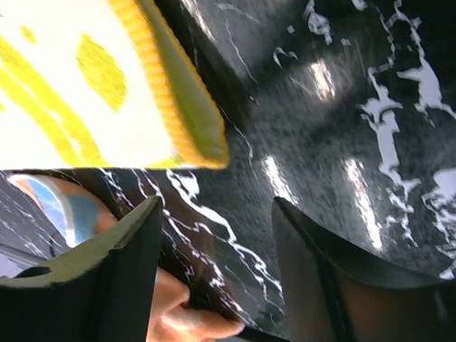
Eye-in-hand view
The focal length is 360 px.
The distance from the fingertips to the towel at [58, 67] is 10.8 centimetres.
